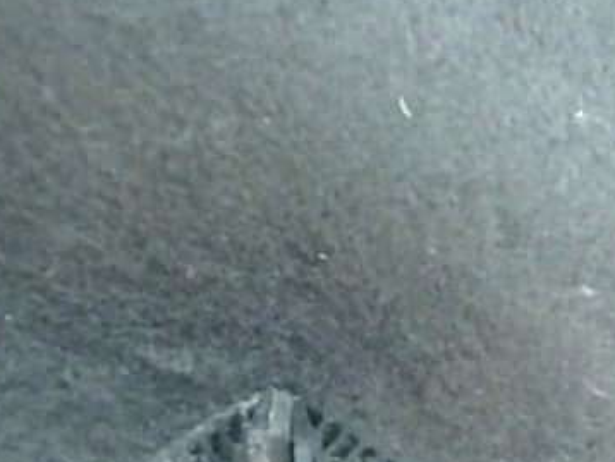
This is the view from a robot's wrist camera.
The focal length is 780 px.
From the lens, the bare cover at (335, 103) is about 13.9 centimeters away.
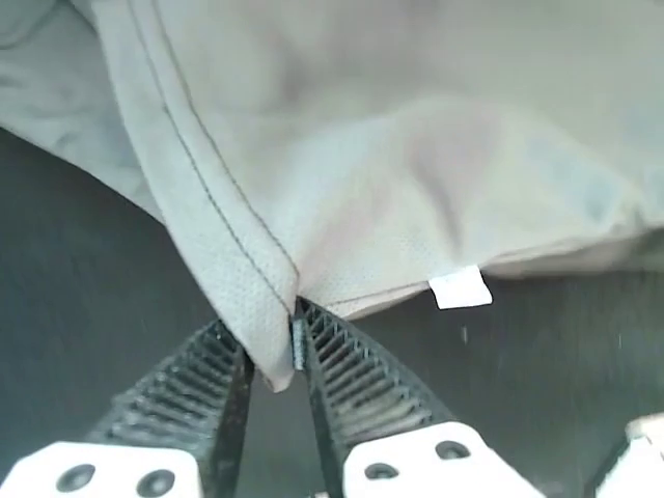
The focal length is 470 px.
From the lens, pixel (564, 103) is about 19.4 centimeters away.
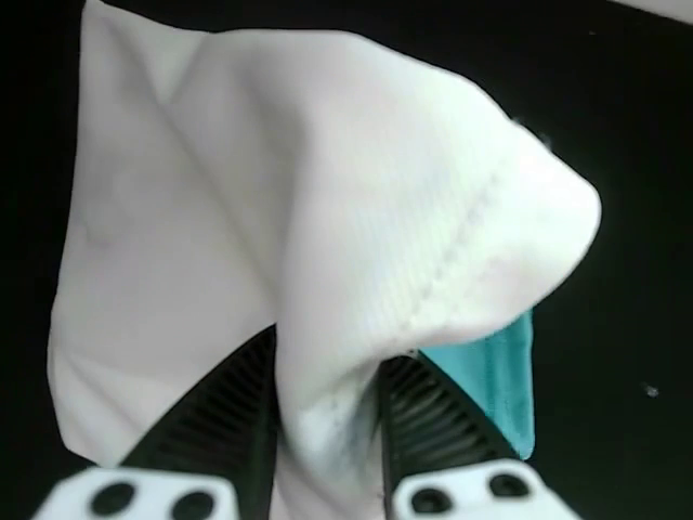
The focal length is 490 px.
From the lens, pixel (593, 49) is about 28.6 centimeters away.
